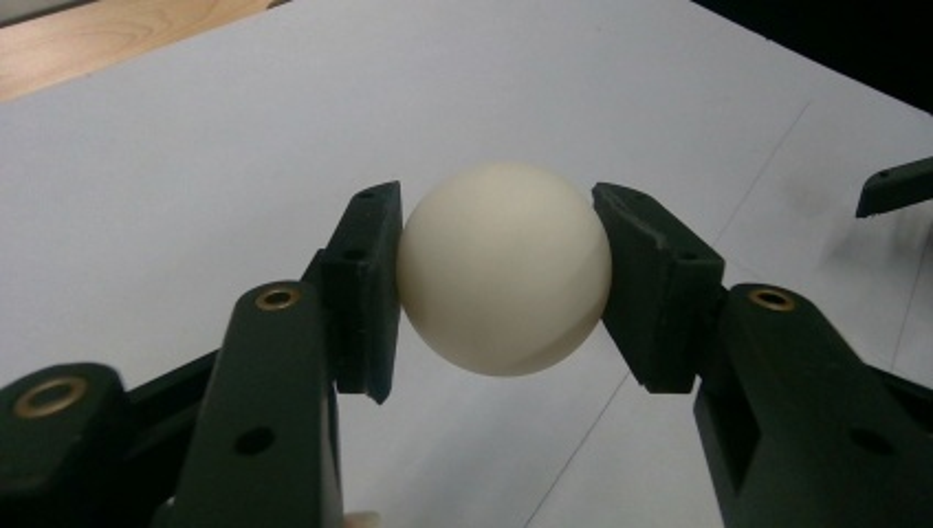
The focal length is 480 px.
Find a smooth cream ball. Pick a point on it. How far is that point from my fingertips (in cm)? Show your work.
Where the fingertips would meet: at (487, 243), depth ≈ 10.8 cm
Smooth cream ball: at (502, 247), depth ≈ 8.9 cm
Forward = object depth - fingertip depth = 8.9 - 10.8 = -1.9 cm
Right of the fingertips ≈ 0.2 cm
Down from the fingertips ≈ 0.1 cm
Straight-line distance = √(forward² + right² + down²) = √((-1.9)² + 0.2² + 0.1²) = 1.9 cm
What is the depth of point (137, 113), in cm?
23.9
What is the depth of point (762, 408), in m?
0.062
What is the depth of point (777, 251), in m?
0.248
